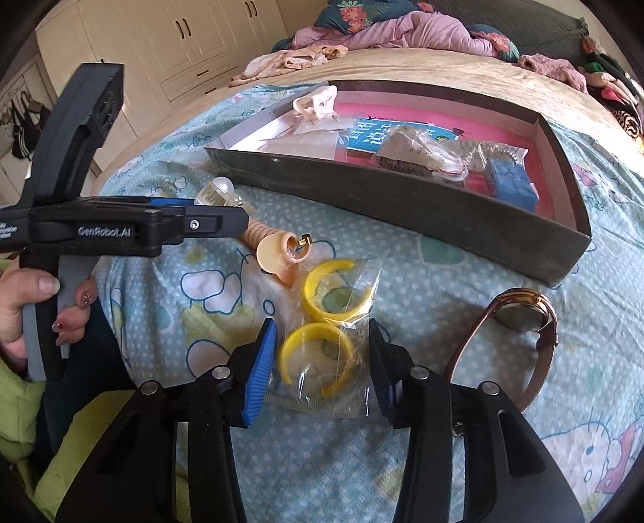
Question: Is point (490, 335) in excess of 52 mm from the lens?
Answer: yes

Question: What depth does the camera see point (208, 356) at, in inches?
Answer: Its depth is about 4.8 in.

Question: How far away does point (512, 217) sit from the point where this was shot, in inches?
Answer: The camera is 3.5 in from point (512, 217).

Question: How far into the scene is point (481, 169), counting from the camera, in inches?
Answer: Close to 5.8 in.

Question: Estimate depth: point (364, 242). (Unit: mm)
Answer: It's roughly 145 mm from the lens.

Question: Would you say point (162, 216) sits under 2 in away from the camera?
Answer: no

